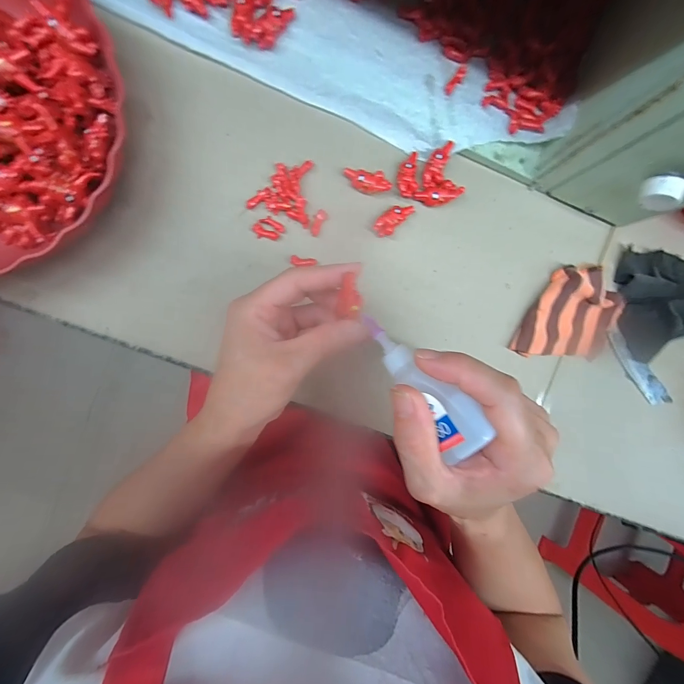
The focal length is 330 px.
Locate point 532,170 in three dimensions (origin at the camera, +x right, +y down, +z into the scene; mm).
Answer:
(173, -157, 296)

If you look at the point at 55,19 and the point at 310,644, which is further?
the point at 55,19

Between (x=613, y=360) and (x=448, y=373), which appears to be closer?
(x=448, y=373)

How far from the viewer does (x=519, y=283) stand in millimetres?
315

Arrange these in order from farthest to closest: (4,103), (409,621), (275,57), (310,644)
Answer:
(275,57), (4,103), (409,621), (310,644)

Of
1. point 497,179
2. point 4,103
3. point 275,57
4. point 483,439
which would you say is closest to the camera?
point 483,439

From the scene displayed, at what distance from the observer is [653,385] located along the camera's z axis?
33.7 cm

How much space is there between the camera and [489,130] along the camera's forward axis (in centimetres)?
28.7

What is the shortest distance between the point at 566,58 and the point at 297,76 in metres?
0.227

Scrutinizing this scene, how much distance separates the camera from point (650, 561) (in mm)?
1116

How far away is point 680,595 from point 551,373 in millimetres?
1328

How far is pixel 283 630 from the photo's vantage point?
0.175m

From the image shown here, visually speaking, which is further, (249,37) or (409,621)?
(249,37)

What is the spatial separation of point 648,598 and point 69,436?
7.480 feet

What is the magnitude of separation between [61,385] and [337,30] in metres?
1.510

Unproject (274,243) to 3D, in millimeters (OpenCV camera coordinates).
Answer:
(-60, -87, 289)

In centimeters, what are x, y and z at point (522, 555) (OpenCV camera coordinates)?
(14.0, 16.5, 25.2)

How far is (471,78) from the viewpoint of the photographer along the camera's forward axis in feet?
0.922

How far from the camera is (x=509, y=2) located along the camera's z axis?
0.883ft

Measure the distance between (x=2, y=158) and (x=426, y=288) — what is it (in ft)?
1.124

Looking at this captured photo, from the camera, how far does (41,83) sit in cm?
22.7

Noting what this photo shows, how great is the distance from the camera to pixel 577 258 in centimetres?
32.1

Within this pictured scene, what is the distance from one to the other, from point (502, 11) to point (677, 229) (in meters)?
0.268
